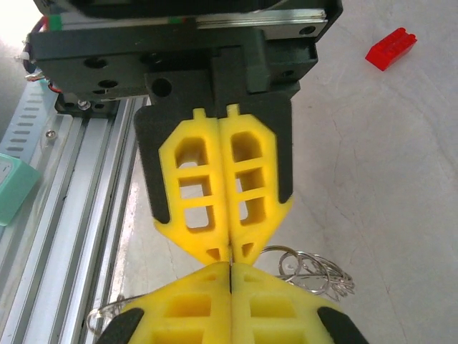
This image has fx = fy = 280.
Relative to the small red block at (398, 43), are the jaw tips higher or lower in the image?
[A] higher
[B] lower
[B]
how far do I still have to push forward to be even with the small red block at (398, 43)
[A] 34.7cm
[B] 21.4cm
[A]
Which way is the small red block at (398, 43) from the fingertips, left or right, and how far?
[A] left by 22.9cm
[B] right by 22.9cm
[B]
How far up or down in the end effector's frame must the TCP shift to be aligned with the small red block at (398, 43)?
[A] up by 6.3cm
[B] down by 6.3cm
[A]
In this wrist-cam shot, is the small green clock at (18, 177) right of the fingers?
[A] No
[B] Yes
[A]
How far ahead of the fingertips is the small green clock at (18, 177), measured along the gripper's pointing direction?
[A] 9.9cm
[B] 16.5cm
[B]
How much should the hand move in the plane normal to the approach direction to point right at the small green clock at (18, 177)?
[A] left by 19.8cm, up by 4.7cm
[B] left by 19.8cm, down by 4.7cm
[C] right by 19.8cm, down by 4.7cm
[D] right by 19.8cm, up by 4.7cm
[B]
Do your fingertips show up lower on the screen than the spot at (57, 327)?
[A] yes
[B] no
[B]
